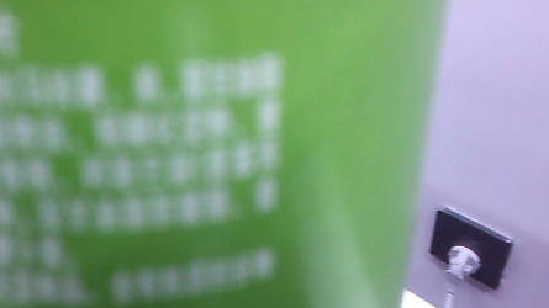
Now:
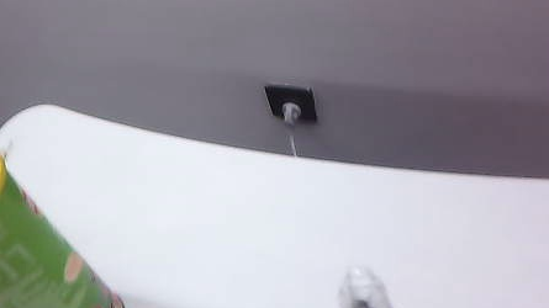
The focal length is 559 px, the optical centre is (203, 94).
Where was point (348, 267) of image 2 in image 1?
out of view
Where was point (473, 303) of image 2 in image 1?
out of view
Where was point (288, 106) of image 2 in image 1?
[462, 252]
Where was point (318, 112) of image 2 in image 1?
[506, 277]
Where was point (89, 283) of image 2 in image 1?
out of view
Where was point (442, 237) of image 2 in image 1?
out of view
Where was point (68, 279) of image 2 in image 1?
out of view
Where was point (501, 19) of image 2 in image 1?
out of view
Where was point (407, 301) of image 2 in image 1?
out of view
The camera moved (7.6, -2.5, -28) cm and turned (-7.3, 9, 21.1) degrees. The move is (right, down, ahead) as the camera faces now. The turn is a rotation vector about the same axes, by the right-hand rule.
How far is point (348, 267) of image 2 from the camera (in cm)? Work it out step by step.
In image 1: out of view, so can't triangulate
Depth ≈ 44.9 cm
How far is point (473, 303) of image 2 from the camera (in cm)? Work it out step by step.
In image 1: out of view, so can't triangulate
Depth ≈ 40.5 cm
